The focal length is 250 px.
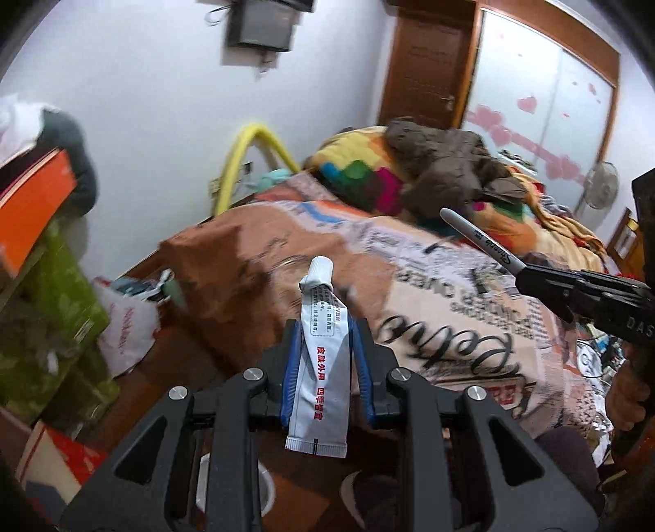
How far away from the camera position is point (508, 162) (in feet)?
4.801

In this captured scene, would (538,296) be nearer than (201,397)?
No

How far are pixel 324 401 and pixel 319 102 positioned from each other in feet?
6.580

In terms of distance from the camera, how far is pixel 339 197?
84.9cm

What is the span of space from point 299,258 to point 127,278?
87.8 cm

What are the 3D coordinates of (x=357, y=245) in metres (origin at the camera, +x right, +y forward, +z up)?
(0.062, 0.522, 0.040)

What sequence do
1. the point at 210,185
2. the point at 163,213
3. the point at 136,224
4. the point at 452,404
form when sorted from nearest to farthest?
1. the point at 452,404
2. the point at 136,224
3. the point at 163,213
4. the point at 210,185

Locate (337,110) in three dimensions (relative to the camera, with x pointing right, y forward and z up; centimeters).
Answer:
(8.5, 192.0, 135.4)

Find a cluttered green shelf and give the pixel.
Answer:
[53, 307]

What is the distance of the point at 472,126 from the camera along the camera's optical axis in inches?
67.53

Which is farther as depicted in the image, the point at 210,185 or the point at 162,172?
the point at 210,185

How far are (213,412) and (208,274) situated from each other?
16.36 inches

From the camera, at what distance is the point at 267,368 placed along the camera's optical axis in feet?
0.277

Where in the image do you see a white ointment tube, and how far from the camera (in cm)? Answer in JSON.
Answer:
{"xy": [321, 360], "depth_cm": 10.6}

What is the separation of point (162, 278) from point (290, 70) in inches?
53.57

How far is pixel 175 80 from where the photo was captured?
65.0 cm

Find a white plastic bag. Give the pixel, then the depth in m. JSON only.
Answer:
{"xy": [127, 323], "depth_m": 0.603}

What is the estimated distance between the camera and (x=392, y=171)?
79.6cm

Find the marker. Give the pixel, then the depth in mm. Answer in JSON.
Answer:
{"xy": [479, 240], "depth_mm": 157}

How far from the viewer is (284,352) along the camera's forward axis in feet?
0.307

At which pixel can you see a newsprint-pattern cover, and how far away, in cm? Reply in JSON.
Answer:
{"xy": [430, 287], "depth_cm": 45.0}

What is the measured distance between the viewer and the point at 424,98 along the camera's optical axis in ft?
7.377

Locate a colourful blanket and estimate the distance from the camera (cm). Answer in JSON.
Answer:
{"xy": [360, 172], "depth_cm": 81.1}
